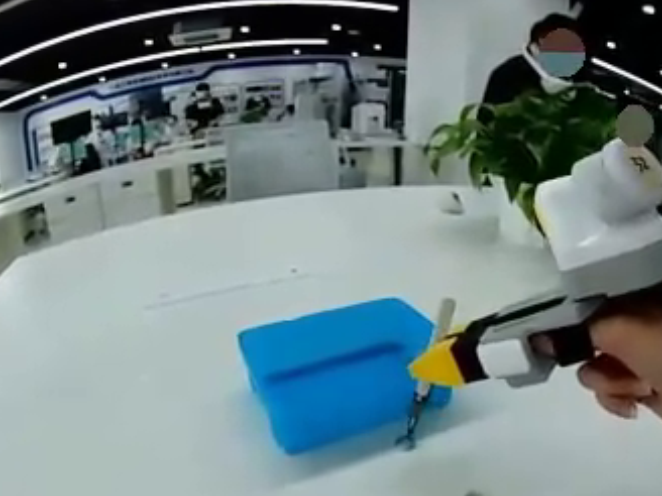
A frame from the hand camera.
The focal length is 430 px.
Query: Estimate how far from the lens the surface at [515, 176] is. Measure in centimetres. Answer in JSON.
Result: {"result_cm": 69.8}
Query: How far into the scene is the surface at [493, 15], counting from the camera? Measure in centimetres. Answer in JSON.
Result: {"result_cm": 252.1}
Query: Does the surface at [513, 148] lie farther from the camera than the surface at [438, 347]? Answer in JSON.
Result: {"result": true}
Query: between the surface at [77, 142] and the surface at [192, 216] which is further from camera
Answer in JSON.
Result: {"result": "surface at [77, 142]"}
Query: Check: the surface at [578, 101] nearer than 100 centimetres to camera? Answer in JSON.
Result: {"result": true}
